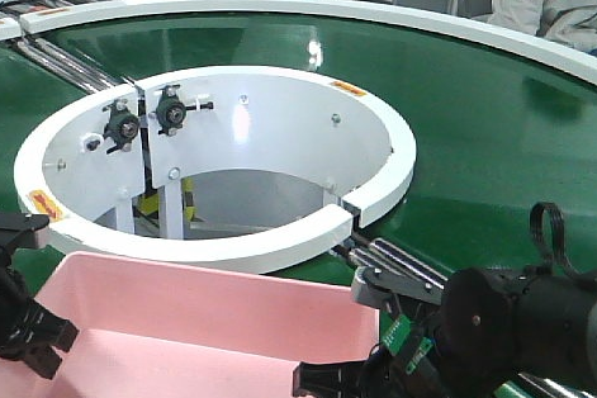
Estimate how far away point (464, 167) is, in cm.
101.7
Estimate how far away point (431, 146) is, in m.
1.073
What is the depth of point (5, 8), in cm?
196.2
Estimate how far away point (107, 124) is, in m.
1.142
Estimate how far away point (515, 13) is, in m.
1.909
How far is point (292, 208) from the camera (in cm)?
226.8
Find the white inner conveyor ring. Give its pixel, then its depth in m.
(212, 167), 1.350 m
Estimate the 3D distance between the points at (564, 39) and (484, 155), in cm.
111.8
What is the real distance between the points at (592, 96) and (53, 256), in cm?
110.6
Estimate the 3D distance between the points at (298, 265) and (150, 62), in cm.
76.3
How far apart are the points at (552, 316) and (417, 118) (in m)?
0.854
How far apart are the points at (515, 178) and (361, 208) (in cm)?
30.8
